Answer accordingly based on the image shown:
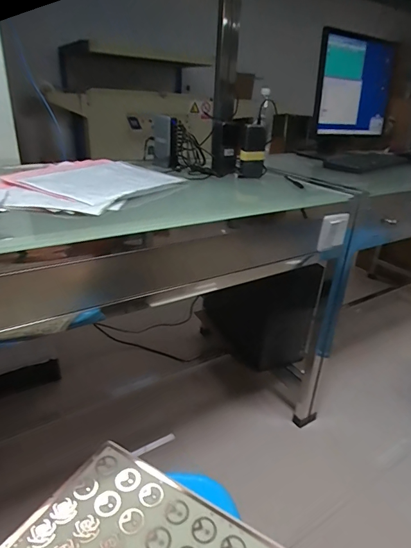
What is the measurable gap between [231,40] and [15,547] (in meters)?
1.349

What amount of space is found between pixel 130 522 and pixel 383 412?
3.560 ft

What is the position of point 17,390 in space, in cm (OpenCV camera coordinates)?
(-62.4, 38.6, 119.7)

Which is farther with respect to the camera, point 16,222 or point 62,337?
point 62,337

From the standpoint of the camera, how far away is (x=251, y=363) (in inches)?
48.17

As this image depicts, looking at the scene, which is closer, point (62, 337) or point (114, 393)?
point (114, 393)

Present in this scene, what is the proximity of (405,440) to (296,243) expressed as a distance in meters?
0.776

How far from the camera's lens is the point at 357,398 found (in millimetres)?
1284

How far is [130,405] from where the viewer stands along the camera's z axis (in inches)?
45.68

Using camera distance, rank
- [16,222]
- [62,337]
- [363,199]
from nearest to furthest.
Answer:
[16,222] → [363,199] → [62,337]

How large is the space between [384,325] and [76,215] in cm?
172.5

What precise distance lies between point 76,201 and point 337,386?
3.700 ft

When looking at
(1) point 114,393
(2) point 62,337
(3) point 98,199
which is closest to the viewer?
(3) point 98,199

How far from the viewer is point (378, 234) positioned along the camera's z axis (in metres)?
0.964

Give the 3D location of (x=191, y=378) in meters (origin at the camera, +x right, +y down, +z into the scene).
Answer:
(-0.049, 0.353, 1.222)

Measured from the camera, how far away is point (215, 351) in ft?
4.066

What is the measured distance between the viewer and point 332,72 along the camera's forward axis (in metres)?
1.221

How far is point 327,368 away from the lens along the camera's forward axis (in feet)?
4.513

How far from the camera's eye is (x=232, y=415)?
1211mm

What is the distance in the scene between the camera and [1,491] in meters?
1.012

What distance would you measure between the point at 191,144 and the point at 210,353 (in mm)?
685

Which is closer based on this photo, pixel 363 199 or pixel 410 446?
pixel 363 199

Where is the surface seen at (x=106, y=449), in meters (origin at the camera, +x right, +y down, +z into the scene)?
(-0.142, 0.253, 0.521)
